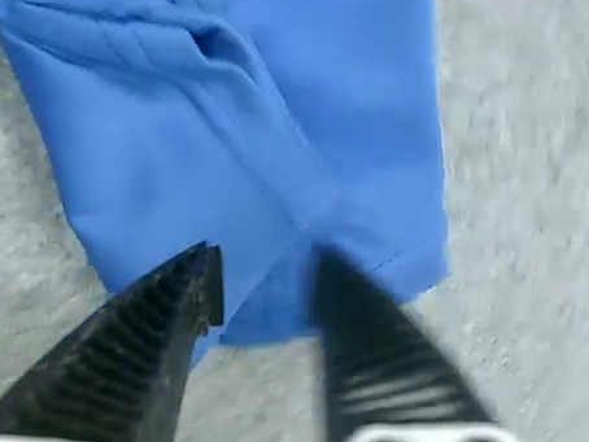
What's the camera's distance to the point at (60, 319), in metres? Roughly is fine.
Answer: 0.20 m.
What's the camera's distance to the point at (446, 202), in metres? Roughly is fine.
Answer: 0.27 m.
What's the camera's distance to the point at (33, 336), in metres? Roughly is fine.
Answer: 0.20 m.
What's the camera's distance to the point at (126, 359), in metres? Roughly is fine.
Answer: 0.10 m.
